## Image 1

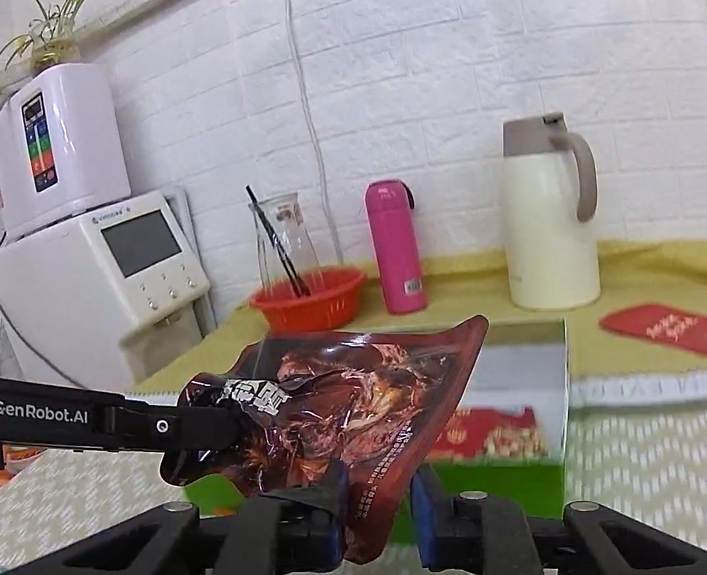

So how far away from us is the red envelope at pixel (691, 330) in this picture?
From where the picture was taken, the red envelope at pixel (691, 330) is about 46.6 centimeters away.

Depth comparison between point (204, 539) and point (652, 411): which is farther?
Of point (204, 539) and point (652, 411), the more distant from the viewpoint is point (652, 411).

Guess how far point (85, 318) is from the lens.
Along the camera's viewing axis, point (85, 318) is 80.3 centimeters out.

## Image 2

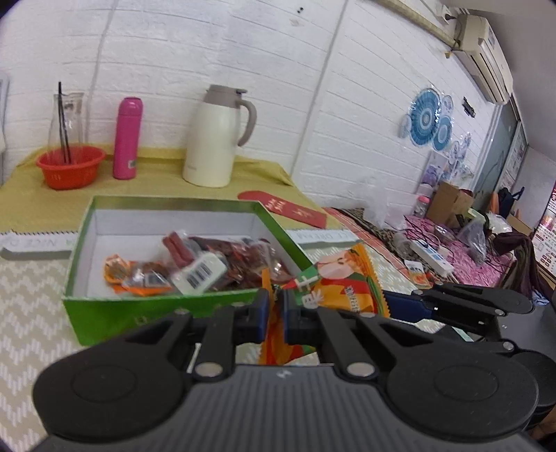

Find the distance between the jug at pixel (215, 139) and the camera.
Measured from the camera, the jug at pixel (215, 139) is 57.3 centimeters away.

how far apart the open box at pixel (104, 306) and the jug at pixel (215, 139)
The distance of the open box at pixel (104, 306) from the jug at pixel (215, 139) is about 49.2 centimeters.

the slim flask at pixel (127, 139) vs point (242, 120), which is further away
Between point (242, 120) and the slim flask at pixel (127, 139), the one that lies farther from the camera is point (242, 120).

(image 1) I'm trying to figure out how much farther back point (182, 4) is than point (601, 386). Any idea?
The additional distance from the camera to point (182, 4), beyond point (601, 386), is 41.7 centimeters.

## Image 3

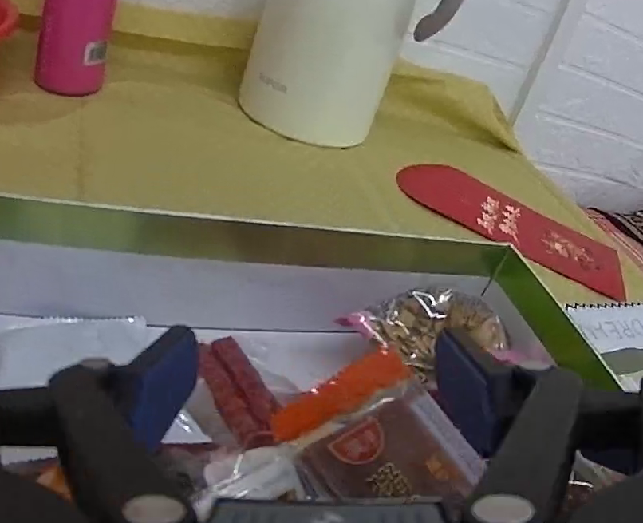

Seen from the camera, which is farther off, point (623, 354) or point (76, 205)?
Ranking point (623, 354) and point (76, 205) by depth, the farther comes out as point (623, 354).

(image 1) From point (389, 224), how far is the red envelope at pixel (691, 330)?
The direct distance between point (389, 224) and the red envelope at pixel (691, 330) works out to 42.9 centimeters.

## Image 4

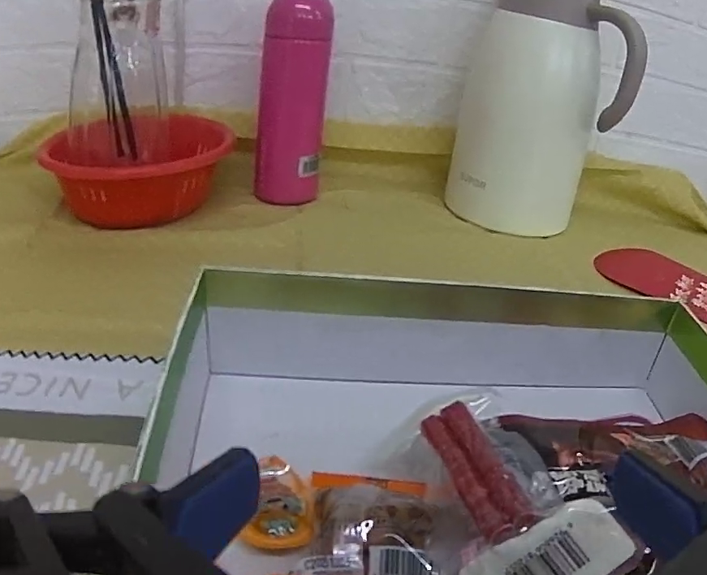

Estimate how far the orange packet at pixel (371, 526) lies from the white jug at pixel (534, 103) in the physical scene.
Straight-line distance, the white jug at pixel (534, 103) to the orange packet at pixel (371, 526): 41.6 centimeters.

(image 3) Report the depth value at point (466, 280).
The z-distance from the camera to point (466, 280) is 32.3 centimeters.

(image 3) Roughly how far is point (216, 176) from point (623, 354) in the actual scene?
From point (216, 176) to point (623, 354) it is 32.4 centimeters.

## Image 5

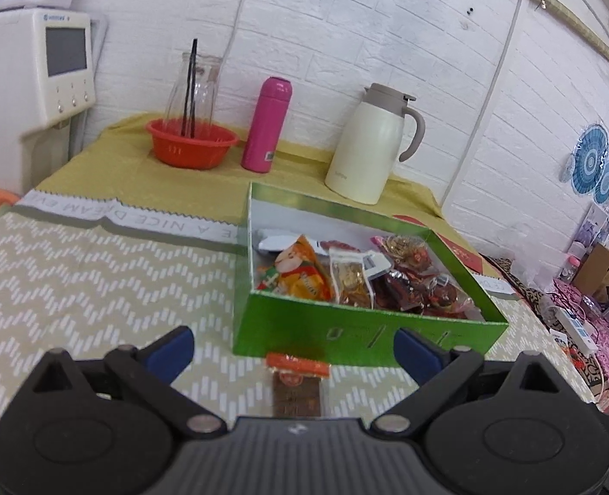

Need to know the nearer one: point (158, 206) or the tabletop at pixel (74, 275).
Out of point (158, 206) and the tabletop at pixel (74, 275), closest to the camera is the tabletop at pixel (74, 275).

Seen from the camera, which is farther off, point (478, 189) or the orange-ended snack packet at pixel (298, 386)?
Given point (478, 189) and the orange-ended snack packet at pixel (298, 386), the farther one from the lens is point (478, 189).

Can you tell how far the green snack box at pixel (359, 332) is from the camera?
From the viewpoint of this photo, the green snack box at pixel (359, 332) is 24.3 centimeters away.

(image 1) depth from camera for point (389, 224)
Measured from the camera, point (389, 224) is 72.6 centimeters away.

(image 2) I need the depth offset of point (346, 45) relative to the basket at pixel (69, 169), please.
The front-to-back separation from the basket at pixel (69, 169) back to point (346, 45) is 32.9 centimeters.

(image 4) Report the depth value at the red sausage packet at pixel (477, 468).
The estimated depth of the red sausage packet at pixel (477, 468) from the camera is 21.3 centimeters.

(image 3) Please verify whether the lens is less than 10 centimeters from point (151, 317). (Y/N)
N

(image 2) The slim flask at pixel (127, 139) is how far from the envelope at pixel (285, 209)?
The 3D distance between the envelope at pixel (285, 209) and the slim flask at pixel (127, 139) comes to 41.9 centimeters.

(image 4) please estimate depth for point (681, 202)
Measured from the camera, point (681, 202) is 63.1 centimeters away.

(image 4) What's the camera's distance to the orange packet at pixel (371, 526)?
The distance from the camera to the orange packet at pixel (371, 526) is 20.6 centimeters.

